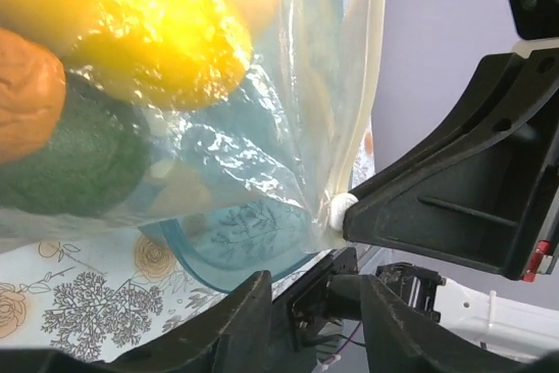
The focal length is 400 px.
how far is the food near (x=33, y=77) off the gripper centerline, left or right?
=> 6.5 centimetres left or so.
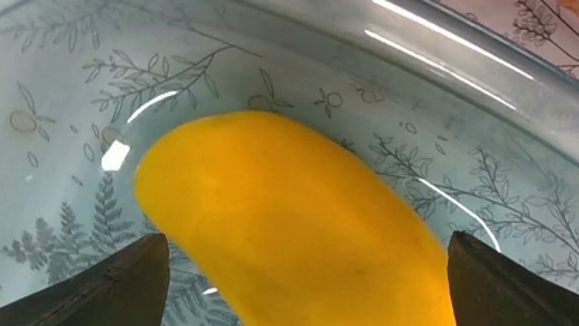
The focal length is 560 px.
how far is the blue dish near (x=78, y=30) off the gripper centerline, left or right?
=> 8.2 centimetres left or so.
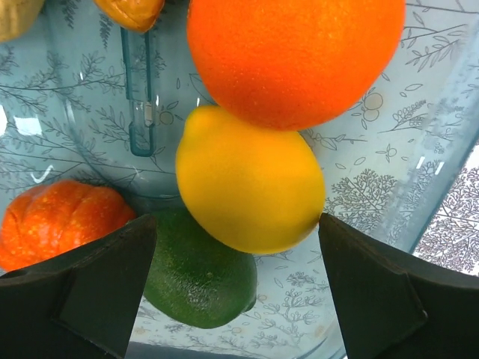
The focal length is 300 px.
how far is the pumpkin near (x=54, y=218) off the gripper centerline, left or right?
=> 9.8 centimetres left or so.
